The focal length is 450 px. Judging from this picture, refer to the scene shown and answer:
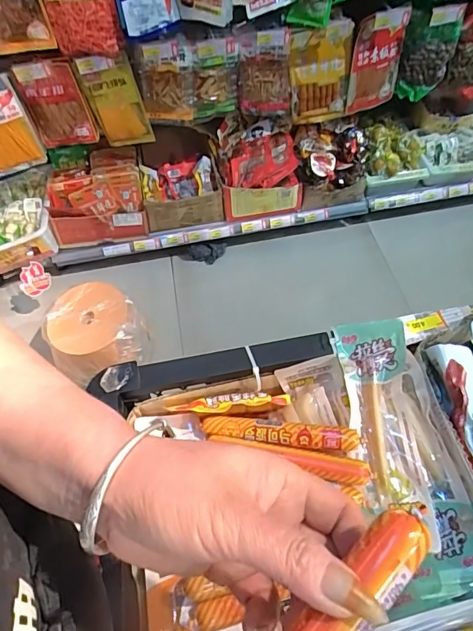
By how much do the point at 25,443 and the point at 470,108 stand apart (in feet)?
6.211

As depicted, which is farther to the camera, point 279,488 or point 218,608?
point 218,608

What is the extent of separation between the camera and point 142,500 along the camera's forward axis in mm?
198

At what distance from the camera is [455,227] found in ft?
5.555

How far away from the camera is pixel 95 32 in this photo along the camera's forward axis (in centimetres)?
110.9

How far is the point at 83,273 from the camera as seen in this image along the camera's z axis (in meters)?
1.619

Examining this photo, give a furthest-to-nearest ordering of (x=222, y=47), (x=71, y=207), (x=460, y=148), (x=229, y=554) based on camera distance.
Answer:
(x=460, y=148) → (x=71, y=207) → (x=222, y=47) → (x=229, y=554)

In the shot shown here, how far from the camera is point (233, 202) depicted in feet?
4.994

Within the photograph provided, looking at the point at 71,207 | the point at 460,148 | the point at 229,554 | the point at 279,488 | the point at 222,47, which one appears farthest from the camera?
the point at 460,148

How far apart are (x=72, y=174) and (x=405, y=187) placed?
1205 mm

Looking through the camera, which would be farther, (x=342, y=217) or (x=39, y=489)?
(x=342, y=217)

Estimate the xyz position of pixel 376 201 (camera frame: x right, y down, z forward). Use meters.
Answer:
(0.522, -0.424, 1.656)

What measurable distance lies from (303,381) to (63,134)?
4.101 ft

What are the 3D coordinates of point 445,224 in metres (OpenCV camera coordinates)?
(0.799, -0.346, 1.699)

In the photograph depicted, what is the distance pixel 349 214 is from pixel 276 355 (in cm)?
130.5

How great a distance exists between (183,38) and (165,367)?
1152 millimetres

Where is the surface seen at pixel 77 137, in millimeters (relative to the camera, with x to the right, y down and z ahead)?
(-488, -547, 1365)

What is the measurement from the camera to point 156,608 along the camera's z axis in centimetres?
38.8

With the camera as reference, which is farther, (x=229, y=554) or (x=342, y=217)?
(x=342, y=217)

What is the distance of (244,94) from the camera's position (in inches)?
55.37

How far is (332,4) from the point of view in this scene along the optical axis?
119.2 cm

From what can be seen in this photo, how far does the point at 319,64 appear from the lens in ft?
4.318

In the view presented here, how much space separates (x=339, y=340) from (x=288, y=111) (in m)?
1.188
